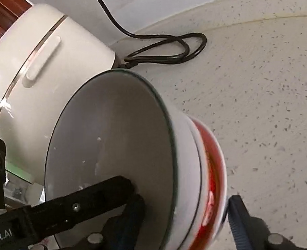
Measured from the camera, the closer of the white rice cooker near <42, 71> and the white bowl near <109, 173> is the white bowl.
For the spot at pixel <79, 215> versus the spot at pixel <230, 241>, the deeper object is the spot at pixel <230, 241>.
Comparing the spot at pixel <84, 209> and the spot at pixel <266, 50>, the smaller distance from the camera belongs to the spot at pixel <84, 209>.
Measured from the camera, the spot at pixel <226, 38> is 25.5 cm away.
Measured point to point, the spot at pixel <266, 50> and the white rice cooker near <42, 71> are 28.6 cm apart.
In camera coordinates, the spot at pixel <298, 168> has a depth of 12.2 cm.
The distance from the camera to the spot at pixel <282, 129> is 14.6 cm.
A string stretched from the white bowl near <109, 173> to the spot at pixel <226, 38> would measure 22.8 cm.
